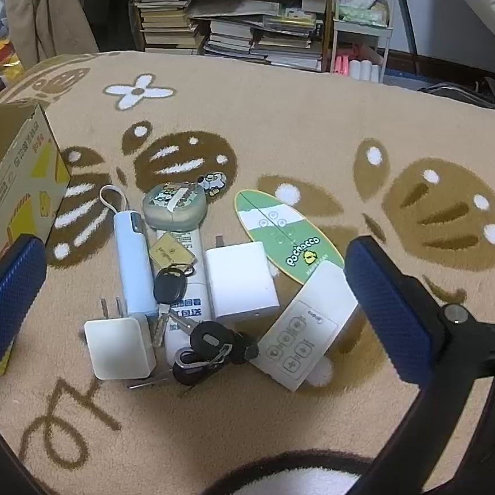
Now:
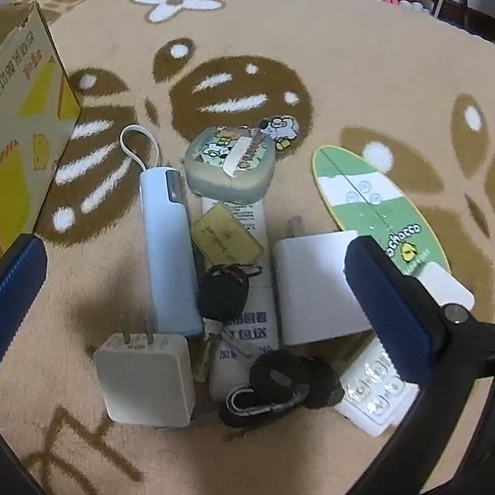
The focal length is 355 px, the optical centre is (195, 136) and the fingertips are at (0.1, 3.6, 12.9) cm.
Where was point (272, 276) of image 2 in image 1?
[205, 276]
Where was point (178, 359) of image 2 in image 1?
[138, 322]
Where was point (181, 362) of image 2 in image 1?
[141, 325]
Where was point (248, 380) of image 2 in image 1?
[189, 343]
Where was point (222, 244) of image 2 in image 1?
[168, 257]
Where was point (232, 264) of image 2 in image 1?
[173, 265]
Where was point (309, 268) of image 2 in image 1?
[228, 266]
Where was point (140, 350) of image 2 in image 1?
[114, 319]
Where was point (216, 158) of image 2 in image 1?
[162, 201]
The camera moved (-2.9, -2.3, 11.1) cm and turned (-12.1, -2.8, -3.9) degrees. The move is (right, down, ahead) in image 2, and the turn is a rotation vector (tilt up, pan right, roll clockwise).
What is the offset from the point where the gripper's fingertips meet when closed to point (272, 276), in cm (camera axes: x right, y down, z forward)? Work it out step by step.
Match in image 1: (205, 276)
Lens distortion: noticeable, but triangulation still works here
Without the rotation = (205, 276) rotated by (12.1, 2.8, 3.9) degrees = (215, 196)
Disparity in y = 196 - 276 = -80 px
Pixels from centre = 196 - 136 = 60 px
Depth = (focal length * move down - pixels from centre * move ahead) / disparity = (355 * (-2.3) - 60 * 11.1) / (-80) = (-816.5 - 666) / (-80) = -1482.5 / (-80) = 18.5 cm
Right of the camera ~ 4.4 cm
Down from the camera ~ 7.9 cm
From the fingertips = (right, down, depth) - fingertips = (4.4, 7.9, 18.5) - (0.1, 3.6, 12.9) = (4.3, 4.3, 5.6) cm
Between the fingers? no
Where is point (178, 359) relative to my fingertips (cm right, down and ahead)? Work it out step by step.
Match in image 1: (138, 322)
Lens distortion: noticeable, but triangulation still works here
Without the rotation = (138, 322) rotated by (12.1, 2.8, 3.9) degrees = (151, 231)
Disparity in y = 231 - 359 = -128 px
Pixels from centre = 231 - 136 = 95 px
Depth = (focal length * move down - pixels from centre * move ahead) / disparity = (355 * (-2.3) - 95 * 11.1) / (-128) = (-816.5 - 1054.5) / (-128) = -1871 / (-128) = 14.6 cm
Right of the camera ~ -0.8 cm
Down from the camera ~ 10.8 cm
From the fingertips = (right, down, depth) - fingertips = (-0.8, 10.8, 14.6) - (0.1, 3.6, 12.9) = (-0.9, 7.2, 1.7) cm
Between the fingers? no
